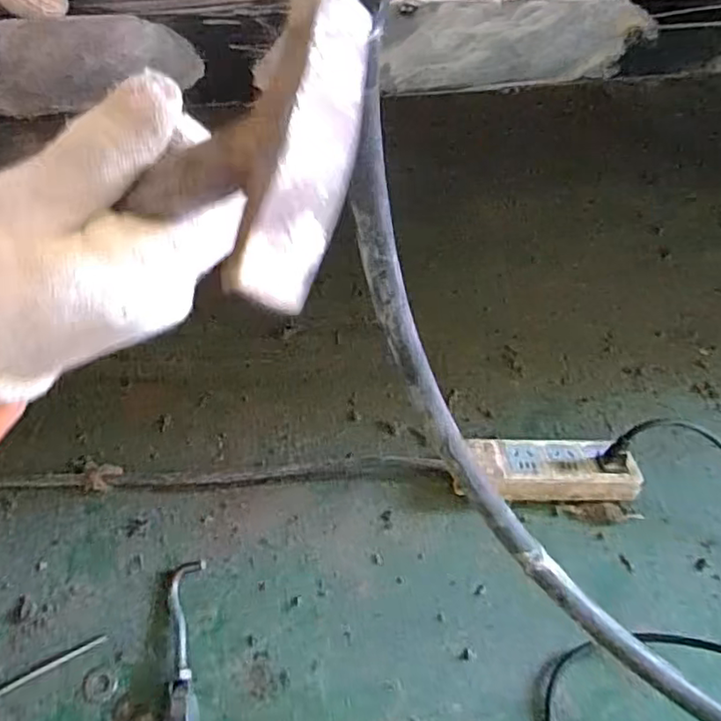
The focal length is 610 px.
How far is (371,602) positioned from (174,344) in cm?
35.9

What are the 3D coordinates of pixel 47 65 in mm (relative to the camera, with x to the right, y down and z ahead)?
(-144, -135, 252)

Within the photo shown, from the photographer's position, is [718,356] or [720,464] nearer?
[720,464]

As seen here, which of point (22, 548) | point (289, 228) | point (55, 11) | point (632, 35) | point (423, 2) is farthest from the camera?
point (22, 548)

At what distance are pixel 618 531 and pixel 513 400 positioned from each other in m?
0.16

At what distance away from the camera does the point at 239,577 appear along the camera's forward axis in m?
0.60

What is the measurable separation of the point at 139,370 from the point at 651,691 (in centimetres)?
56.9

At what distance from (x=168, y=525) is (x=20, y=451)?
0.18m

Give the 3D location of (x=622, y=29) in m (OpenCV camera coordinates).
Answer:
(0.134, -0.171, 0.295)

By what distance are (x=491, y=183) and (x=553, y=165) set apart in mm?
128

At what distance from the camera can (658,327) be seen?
0.83 meters

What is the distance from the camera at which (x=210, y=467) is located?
2.119 ft

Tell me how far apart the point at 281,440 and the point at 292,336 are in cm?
14.5

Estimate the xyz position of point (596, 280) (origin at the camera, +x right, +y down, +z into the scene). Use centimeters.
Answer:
(33.0, -12.3, 88.2)

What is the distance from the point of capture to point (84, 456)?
64.2 centimetres

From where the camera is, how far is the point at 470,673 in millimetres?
570

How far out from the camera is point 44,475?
62.1 cm

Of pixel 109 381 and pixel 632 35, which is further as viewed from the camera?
pixel 109 381

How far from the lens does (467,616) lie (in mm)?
596

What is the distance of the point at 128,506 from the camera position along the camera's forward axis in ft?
2.02

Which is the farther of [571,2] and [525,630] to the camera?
[525,630]

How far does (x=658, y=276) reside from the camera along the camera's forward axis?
0.90m

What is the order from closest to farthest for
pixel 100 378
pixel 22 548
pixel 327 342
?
pixel 22 548, pixel 100 378, pixel 327 342
